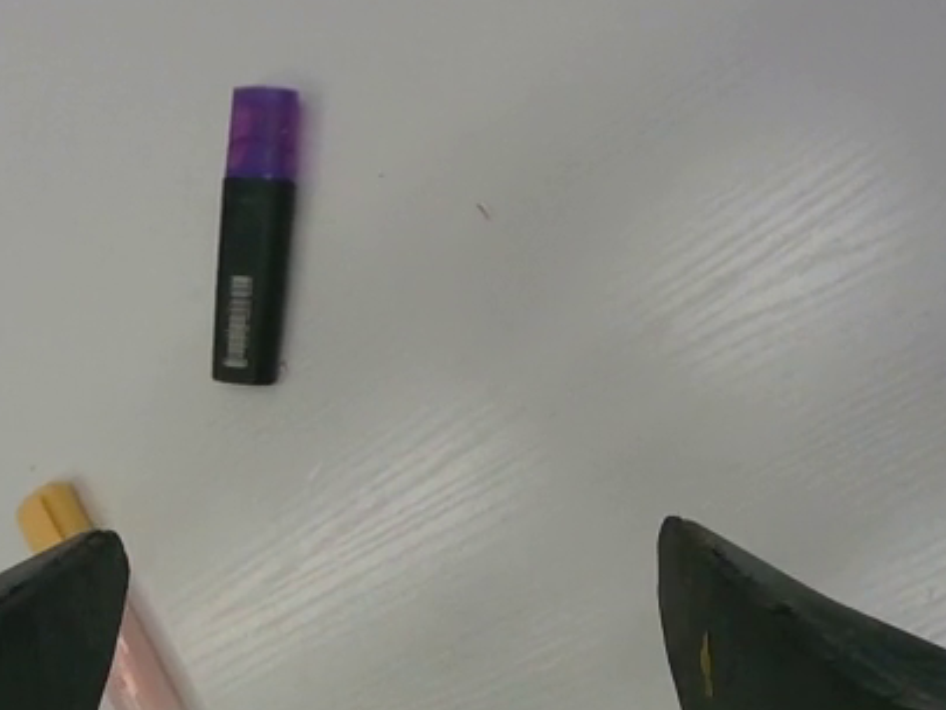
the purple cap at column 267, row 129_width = 2.5 cm.
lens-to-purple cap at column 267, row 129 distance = 31.9 cm.
